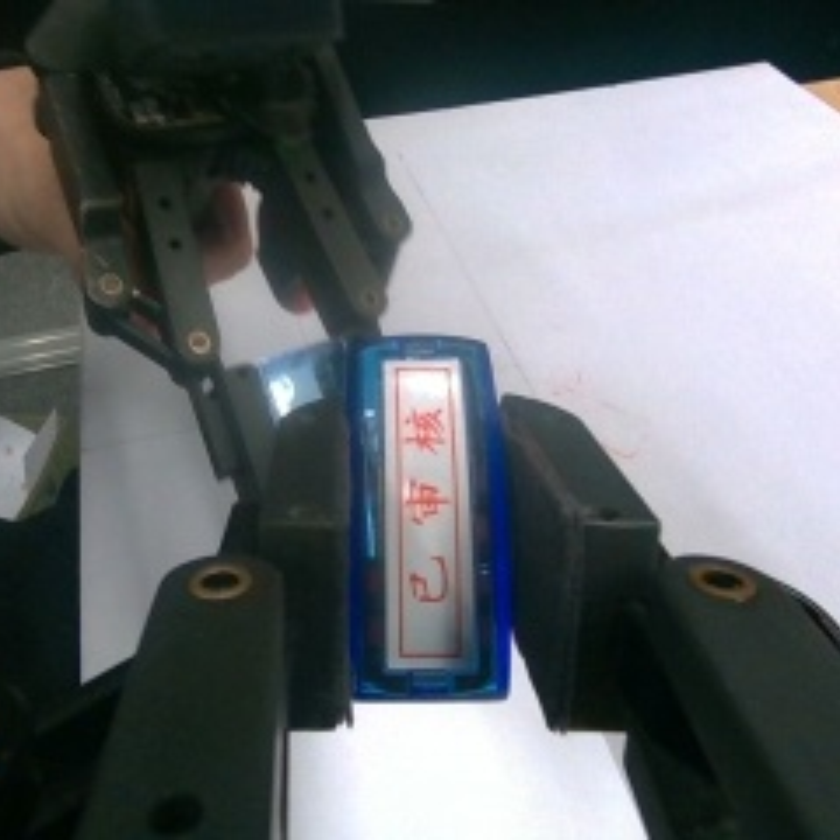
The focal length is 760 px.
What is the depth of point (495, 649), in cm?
8.6
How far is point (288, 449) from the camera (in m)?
0.091
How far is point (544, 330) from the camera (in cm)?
37.1
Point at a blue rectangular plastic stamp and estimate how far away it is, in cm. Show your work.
Pixel: (432, 540)
Endpoints: (425, 336), (434, 697)
Span in the image = √((434 − 425)² + (697 − 336)²) = 361 px
Physical span ≈ 4.4 cm
Depth = focal length × physical span / span in the image = 760 × 4.4 / 361 = 9.3 cm
